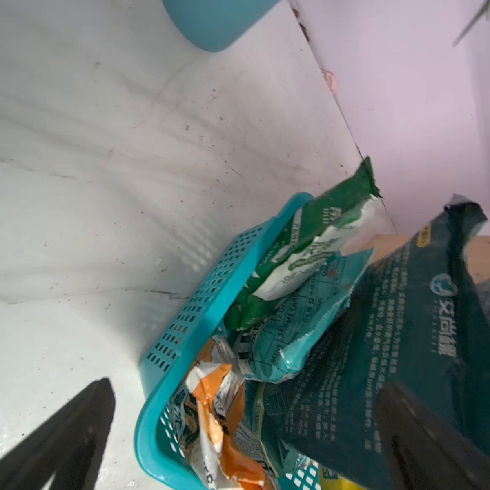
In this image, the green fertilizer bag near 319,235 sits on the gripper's right.
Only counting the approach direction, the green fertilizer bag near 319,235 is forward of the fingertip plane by 10.8 cm.
